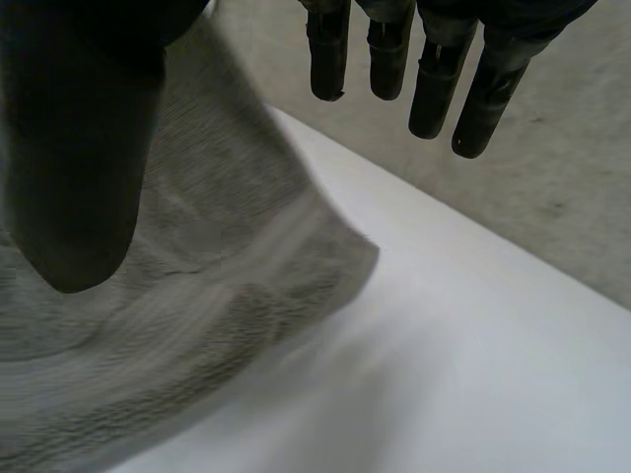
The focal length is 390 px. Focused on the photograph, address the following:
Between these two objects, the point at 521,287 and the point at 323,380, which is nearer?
the point at 323,380

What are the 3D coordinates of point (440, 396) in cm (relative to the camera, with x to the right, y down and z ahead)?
(10.9, 14.0, 33.0)

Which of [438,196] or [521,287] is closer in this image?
[521,287]

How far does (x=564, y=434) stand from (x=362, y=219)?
12.05 inches

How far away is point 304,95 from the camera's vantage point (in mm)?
761

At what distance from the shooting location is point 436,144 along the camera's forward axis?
62.3cm

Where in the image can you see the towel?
(197,286)

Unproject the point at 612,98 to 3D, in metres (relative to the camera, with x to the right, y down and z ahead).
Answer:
(0.371, -0.167, 0.475)

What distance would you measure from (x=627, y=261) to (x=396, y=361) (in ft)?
1.232

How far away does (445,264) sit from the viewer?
0.481 m

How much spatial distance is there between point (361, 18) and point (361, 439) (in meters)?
0.638

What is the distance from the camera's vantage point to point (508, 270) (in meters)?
0.508

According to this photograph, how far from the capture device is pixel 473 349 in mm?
381

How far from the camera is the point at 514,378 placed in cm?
36.3

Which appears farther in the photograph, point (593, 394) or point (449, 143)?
point (449, 143)

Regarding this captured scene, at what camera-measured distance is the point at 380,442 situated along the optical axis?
28.6cm

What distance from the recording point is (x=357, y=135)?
70.7cm

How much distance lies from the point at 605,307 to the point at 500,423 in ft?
0.951
